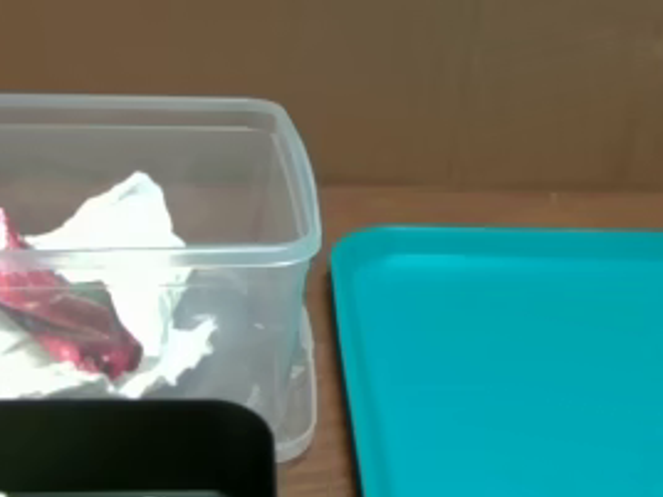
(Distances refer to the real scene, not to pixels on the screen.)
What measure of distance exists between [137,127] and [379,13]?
21.4 cm

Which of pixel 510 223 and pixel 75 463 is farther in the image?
pixel 510 223

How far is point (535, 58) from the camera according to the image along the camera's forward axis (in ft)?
1.96

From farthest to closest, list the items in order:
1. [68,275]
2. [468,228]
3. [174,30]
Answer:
[174,30] → [468,228] → [68,275]

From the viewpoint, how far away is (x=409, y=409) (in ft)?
1.26

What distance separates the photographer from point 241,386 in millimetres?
332

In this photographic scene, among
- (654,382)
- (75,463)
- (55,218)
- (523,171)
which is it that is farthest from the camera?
(523,171)

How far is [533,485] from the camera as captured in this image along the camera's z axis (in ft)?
1.12

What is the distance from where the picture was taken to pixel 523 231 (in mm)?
531

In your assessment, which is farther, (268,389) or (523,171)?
(523,171)

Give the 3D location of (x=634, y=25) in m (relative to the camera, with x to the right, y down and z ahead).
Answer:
(0.222, -0.162, 0.594)

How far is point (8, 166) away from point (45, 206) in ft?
0.10

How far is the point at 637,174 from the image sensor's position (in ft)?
2.14

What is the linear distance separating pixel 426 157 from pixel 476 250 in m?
0.12

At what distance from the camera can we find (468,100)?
60.7 cm

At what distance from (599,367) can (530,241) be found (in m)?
0.13

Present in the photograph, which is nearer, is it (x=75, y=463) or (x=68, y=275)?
(x=68, y=275)

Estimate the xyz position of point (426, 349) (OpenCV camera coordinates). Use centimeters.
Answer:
(5.1, 5.5, 43.1)

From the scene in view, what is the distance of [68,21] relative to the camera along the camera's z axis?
0.55 m

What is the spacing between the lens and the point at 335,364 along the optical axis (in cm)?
41.6

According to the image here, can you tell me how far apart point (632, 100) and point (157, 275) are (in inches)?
18.01

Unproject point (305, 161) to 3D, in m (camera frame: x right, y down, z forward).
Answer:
(-0.012, -0.040, 0.376)

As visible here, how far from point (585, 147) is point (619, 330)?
0.716 ft
